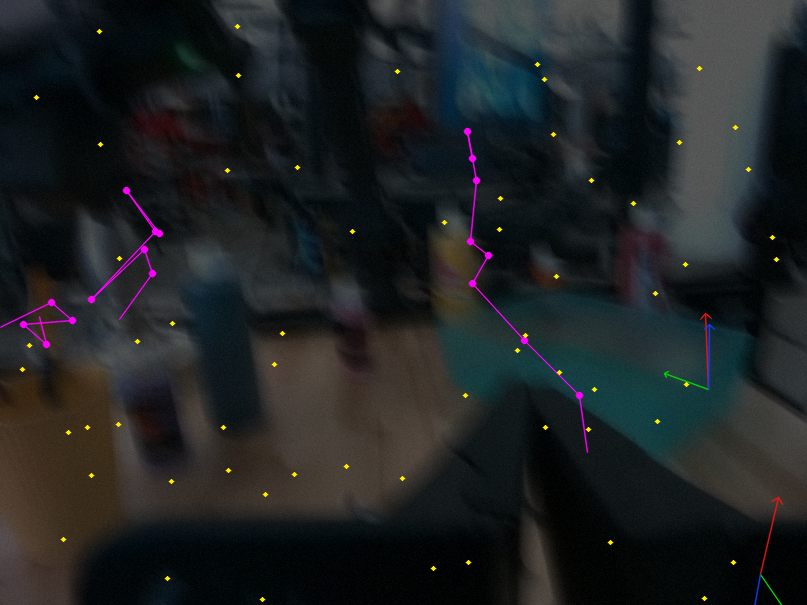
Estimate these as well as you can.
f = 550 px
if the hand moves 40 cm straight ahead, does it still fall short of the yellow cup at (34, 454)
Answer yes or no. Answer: No
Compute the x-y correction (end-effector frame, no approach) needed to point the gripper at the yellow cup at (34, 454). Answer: Left by 27.5 cm / down by 13.6 cm
